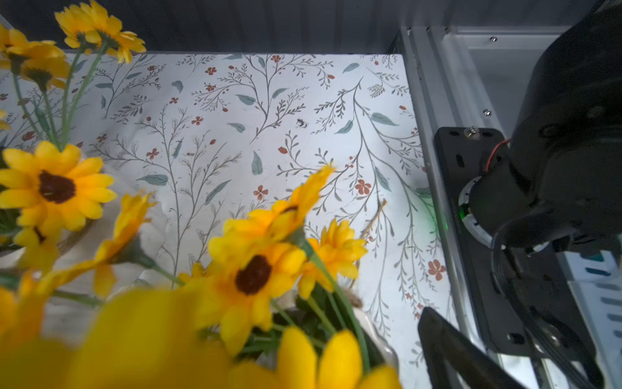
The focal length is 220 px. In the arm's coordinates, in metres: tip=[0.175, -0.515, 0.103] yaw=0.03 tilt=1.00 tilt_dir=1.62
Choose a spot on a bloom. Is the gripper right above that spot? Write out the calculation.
Bloom: pixel (57, 189)
Spot straight below the gripper: (315, 323)
Error right in the image ≈ -0.116 m
Error up in the image ≈ 0.048 m
Image right, in the arm's axes = (cos(yaw), sin(yaw)) = (cos(0.03), sin(0.03)) = (1.000, 0.030)
Image up, in the arm's axes = (-sin(yaw), cos(yaw)) = (-0.030, 1.000)
Move = error right × image right + error up × image up = -0.116 × (1.000, 0.030) + 0.048 × (-0.030, 1.000) = (-0.117, 0.045) m
Target = tip + move = (0.175, -0.515) + (-0.117, 0.045) = (0.058, -0.470) m
Length of the move = √((-0.117)² + 0.045²) = 0.125 m
Lined up (within 0.02 m)? 0.125 ≥ 0.02, so no
